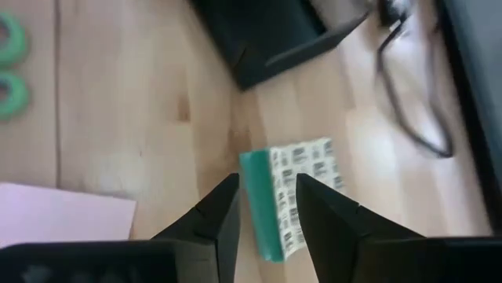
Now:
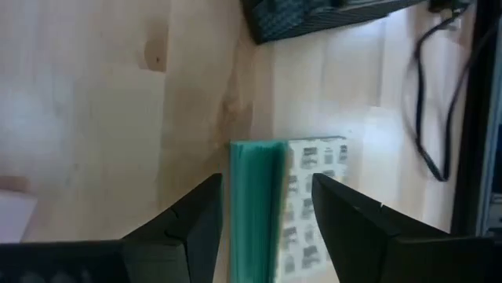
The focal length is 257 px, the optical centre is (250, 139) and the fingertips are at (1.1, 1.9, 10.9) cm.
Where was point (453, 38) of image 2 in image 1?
[413, 39]
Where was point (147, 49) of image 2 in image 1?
[178, 110]
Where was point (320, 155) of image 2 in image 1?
[308, 152]
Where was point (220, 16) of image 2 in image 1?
[216, 82]
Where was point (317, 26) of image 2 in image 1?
[284, 67]
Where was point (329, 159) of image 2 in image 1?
[317, 154]
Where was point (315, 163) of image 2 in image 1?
[305, 159]
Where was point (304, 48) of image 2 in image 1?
[278, 85]
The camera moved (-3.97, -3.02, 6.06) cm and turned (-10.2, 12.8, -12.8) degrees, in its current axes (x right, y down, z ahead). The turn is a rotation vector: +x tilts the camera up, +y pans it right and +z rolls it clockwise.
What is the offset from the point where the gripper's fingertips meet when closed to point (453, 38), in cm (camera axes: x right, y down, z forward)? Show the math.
Same point in image 1: (413, 39)
Lens distortion: small
Without the rotation = (413, 39) rotated by (10.2, -12.8, 12.8) degrees = (371, 30)
Parallax in x = 371 - 453 = -82 px
Pixels from centre = 371 - 250 = 121 px
Depth = (focal length × move right - pixels from centre × move ahead) / parallax = (257 × (-3.97) - 121 × 6.06) / (-82) = (-1020.29 - 733.26) / (-82) = -1753.55 / (-82) = 21.4 cm
Right of the camera ≈ 17.3 cm
Down from the camera ≈ -8.5 cm
From the fingertips = (right, down, depth) - fingertips = (17.3, -8.5, 21.4) - (1.1, 1.9, 10.9) = (16.2, -10.4, 10.5) cm
Is that point where the fingertips would close? no
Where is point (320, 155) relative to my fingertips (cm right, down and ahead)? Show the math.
Same point in image 1: (308, 152)
Lens distortion: small
Without the rotation = (308, 152) rotated by (10.2, -12.8, 12.8) degrees = (251, 112)
Parallax in x = 251 - 320 = -69 px
Pixels from centre = 251 - 250 = 1 px
Depth = (focal length × move right - pixels from centre × move ahead) / parallax = (257 × (-3.97) - 1 × 6.06) / (-69) = (-1020.29 - 6.06) / (-69) = -1026.35 / (-69) = 14.9 cm
Right of the camera = (x - centre x) × depth / focal length = (320 - 250) × 14.9 / 257 = 4.1 cm
Down from the camera = (y - centre y) × depth / focal length = (155 - 139) × 14.9 / 257 = 0.9 cm
From the fingertips = (right, down, depth) - fingertips = (4.1, 0.9, 14.9) - (1.1, 1.9, 10.9) = (3.0, -1.0, 4.0) cm
Is that point where the fingertips would close? no
